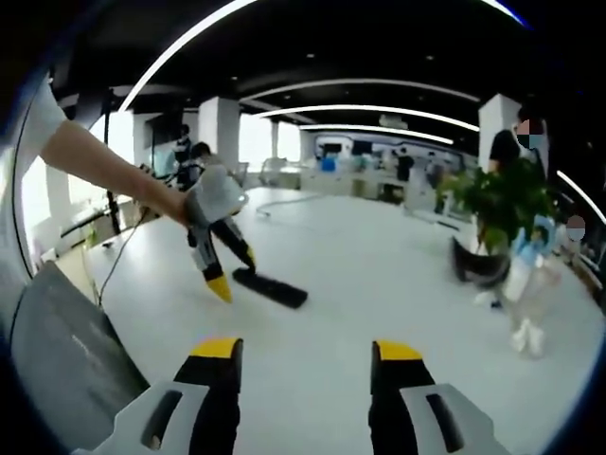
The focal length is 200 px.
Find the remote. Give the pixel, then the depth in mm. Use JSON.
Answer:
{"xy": [273, 286], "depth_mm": 331}

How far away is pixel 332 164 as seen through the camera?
124.43 inches

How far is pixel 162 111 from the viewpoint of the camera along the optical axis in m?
2.41

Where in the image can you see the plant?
[502, 203]

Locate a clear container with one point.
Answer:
[525, 283]

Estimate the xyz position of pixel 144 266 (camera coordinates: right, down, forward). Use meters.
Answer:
(-0.386, 0.055, 0.373)

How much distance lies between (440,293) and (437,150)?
5.42m

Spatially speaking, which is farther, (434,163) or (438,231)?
(434,163)

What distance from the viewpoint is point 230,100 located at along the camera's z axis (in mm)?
2887

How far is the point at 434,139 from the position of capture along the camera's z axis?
3920mm

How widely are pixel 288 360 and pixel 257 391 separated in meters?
0.06

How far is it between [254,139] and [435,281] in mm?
4912

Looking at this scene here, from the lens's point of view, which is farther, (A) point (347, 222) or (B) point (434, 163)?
(B) point (434, 163)

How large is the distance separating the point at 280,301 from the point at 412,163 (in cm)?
330.9

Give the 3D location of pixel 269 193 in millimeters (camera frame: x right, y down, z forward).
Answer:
(-205, -302, 1173)

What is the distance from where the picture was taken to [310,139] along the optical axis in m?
4.94

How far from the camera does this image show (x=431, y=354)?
200mm

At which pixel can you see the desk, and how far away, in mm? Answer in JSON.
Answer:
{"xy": [379, 283], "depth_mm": 360}

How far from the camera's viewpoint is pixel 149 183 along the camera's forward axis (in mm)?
222

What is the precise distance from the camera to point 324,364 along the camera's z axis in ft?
0.68

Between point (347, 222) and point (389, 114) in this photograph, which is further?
point (389, 114)
